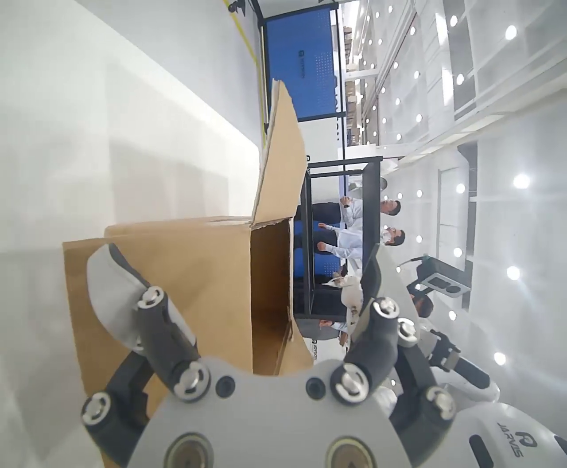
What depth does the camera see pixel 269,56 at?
2847 millimetres or so.
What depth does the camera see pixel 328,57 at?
2672 millimetres or so.
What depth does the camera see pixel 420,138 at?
5336 millimetres or so.
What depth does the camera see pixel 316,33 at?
2644 millimetres or so.
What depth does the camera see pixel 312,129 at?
2915 millimetres or so.
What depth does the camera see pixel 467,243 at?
4756 millimetres or so.
